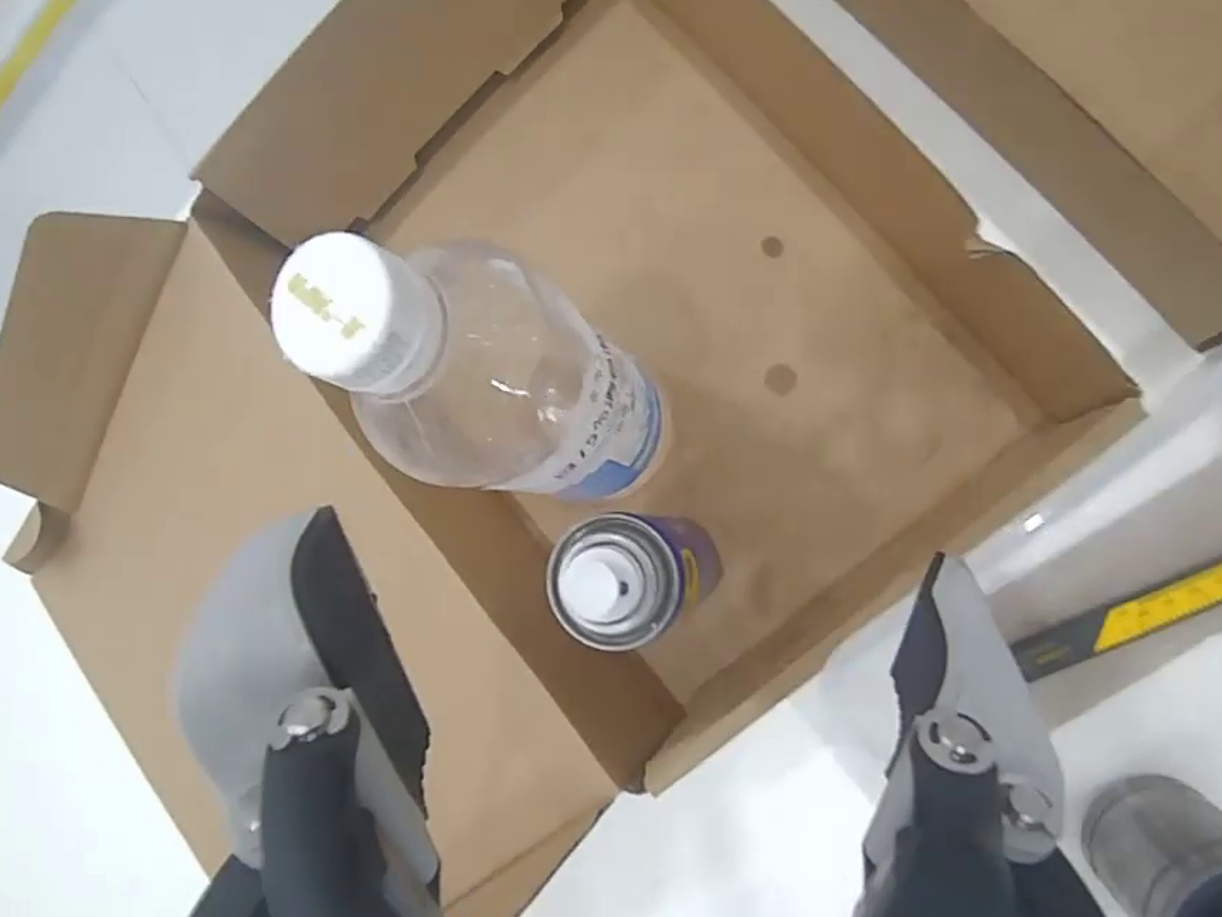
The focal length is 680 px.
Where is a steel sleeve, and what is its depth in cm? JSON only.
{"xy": [1204, 890], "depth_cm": 19.5}
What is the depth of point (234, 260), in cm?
29.0
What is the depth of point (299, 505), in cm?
29.2
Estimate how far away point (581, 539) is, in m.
0.210
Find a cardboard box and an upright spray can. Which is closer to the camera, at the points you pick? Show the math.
Cardboard box: at (736, 189), depth ≈ 29.4 cm
Upright spray can: at (615, 603), depth ≈ 19.8 cm
Comparison: 19.8 < 29.4
Answer: upright spray can
